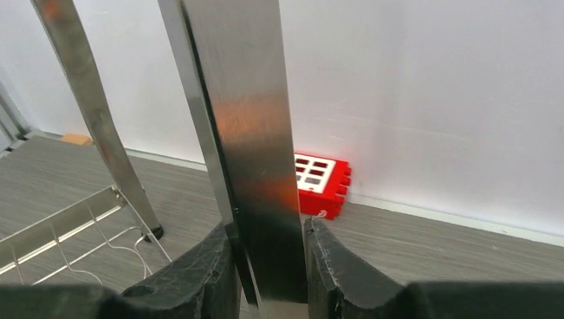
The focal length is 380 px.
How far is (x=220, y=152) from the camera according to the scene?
0.09m

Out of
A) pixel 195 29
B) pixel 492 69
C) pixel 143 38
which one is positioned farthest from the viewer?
pixel 143 38

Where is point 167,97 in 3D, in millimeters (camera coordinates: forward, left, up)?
(476, 144, 78)

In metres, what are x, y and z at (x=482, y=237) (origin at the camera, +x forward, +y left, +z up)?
(0.367, -0.200, -0.078)

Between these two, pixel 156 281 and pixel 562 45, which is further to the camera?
pixel 562 45

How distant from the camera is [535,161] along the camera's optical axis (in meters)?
0.34

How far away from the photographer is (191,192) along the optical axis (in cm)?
46.0

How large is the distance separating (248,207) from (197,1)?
52 millimetres

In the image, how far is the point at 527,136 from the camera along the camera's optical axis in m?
0.33

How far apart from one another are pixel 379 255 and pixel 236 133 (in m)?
0.31

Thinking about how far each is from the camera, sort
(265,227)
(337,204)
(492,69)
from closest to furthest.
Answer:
(265,227) → (492,69) → (337,204)

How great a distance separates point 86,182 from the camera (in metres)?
0.49

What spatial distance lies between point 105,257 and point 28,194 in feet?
0.60

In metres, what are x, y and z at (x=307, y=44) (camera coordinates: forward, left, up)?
(0.359, -0.024, 0.108)

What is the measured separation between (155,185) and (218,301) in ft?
1.37

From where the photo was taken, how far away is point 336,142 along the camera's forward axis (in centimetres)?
41.6

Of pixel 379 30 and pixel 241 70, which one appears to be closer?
pixel 241 70

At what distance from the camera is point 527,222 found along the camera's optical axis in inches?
14.78

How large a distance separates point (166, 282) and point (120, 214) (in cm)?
40.1

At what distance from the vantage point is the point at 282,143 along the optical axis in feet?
0.33

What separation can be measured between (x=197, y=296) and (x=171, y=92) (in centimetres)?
42.9

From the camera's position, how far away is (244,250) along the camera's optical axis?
4.19 inches

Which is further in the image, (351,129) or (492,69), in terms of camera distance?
(351,129)
